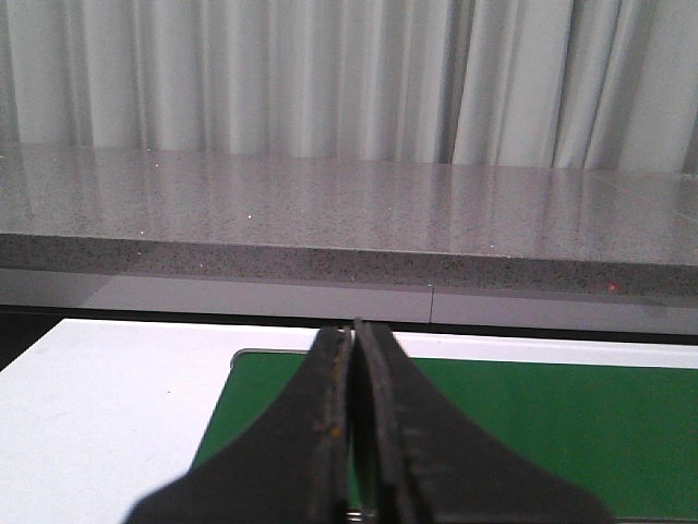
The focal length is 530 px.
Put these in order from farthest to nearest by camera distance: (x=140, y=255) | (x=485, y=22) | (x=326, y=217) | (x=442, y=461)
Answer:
(x=485, y=22), (x=326, y=217), (x=140, y=255), (x=442, y=461)

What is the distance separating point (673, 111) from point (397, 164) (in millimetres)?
613

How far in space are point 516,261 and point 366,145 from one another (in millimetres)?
675

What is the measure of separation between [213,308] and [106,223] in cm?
16.5

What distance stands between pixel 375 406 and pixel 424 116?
1.15 meters

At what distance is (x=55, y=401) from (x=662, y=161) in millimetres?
1243

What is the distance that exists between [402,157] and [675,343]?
72.5cm

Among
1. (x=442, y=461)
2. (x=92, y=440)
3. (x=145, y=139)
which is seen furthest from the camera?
(x=145, y=139)

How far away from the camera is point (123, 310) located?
62.2 centimetres

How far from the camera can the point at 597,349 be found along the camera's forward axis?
1.921ft

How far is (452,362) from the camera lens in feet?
1.35

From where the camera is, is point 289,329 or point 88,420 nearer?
point 88,420

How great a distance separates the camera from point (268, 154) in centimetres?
123.1

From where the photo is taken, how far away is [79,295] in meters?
0.61

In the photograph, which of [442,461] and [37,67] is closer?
[442,461]

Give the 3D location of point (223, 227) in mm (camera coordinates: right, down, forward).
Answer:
(-152, -12, 640)

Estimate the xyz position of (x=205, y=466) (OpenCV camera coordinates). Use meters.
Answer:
(-0.017, 0.027, 0.065)

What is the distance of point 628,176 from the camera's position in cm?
112.6

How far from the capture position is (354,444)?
109 mm

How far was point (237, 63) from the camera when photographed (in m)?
1.14

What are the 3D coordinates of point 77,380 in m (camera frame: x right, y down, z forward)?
(-0.248, 0.130, 0.491)

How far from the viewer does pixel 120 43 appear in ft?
3.80

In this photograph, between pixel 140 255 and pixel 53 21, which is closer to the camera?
pixel 140 255
